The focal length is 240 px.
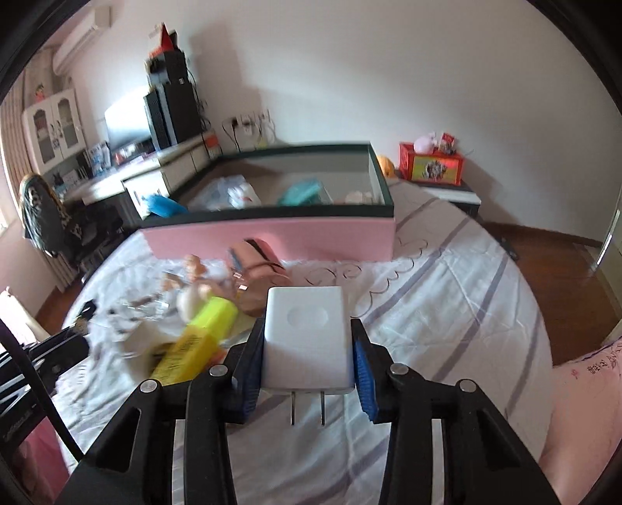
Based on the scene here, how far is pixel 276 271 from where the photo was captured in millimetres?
179

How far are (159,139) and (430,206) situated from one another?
131.0cm

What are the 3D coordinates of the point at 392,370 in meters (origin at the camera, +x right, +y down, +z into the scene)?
(0.030, 0.036, 0.074)

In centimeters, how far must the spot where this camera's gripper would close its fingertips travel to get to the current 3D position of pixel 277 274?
5.9

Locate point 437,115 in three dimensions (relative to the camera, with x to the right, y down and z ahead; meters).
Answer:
(0.734, -0.845, 0.994)

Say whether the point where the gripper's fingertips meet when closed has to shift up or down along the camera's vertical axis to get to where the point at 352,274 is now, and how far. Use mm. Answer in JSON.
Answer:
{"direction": "up", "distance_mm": 29}

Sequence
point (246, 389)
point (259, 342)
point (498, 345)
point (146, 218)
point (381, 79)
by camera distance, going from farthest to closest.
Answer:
point (381, 79), point (146, 218), point (498, 345), point (259, 342), point (246, 389)

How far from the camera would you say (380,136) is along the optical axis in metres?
1.16

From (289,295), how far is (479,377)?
14.0 centimetres

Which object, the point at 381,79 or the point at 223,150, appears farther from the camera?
the point at 223,150

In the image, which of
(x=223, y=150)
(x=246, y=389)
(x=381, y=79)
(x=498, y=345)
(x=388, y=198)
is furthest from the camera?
(x=223, y=150)

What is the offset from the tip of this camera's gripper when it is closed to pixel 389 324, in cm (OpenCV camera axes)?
(6.1, 0.6, 3.8)

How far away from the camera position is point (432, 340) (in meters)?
0.15

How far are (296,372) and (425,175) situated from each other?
4.128 ft

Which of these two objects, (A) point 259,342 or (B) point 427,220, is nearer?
(A) point 259,342

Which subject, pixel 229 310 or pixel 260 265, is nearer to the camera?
pixel 229 310

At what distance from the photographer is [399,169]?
1.21 metres

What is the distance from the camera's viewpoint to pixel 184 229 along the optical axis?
232mm

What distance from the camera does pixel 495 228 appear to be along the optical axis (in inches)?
52.60

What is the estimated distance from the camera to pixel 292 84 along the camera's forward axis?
1.02 metres

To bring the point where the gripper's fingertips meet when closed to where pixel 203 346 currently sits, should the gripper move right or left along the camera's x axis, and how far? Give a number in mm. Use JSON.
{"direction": "left", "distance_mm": 65}

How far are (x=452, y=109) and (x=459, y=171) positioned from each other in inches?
15.39

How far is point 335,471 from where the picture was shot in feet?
0.31

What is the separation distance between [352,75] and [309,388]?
1.38 m

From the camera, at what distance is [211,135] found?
1.19 metres

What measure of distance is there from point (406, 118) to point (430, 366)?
53.38 inches

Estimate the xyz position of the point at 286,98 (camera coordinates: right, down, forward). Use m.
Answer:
(-0.108, -0.923, 1.085)
